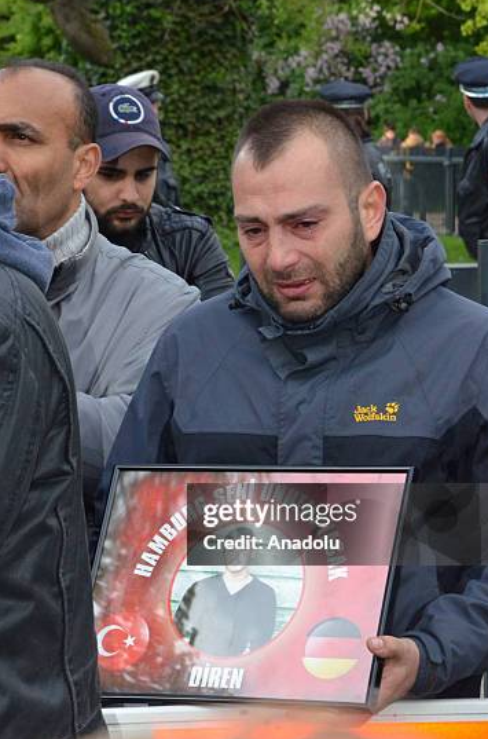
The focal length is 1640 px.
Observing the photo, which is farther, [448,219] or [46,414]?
[448,219]

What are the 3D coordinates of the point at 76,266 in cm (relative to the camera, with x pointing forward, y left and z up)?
(357, 37, 22)

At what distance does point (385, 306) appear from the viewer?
9.62 ft

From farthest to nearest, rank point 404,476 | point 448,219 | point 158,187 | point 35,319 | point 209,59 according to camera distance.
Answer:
point 448,219 → point 209,59 → point 158,187 → point 404,476 → point 35,319

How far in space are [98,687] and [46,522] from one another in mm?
280

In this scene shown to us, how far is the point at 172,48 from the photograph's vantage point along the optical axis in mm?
22765

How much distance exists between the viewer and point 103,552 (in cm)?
276

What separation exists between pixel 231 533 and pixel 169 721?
34cm

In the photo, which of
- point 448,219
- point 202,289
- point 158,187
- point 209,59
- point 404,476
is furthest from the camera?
point 448,219

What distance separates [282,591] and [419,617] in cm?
31

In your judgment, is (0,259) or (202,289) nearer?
(0,259)

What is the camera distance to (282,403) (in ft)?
9.53

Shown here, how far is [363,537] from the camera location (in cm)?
258

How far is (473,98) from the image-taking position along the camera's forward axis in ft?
33.8

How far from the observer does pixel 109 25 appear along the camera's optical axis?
22.6 metres

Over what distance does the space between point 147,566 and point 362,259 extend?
0.70 meters

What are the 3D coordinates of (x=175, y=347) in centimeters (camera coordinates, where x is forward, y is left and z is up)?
(309, 13, 4)

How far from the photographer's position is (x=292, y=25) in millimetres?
34998

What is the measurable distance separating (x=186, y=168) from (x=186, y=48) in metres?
1.65

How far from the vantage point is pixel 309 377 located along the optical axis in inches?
115

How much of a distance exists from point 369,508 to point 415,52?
4685cm

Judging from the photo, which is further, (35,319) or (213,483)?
(213,483)

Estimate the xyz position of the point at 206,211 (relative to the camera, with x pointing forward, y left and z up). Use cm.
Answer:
(2335, 53, 225)
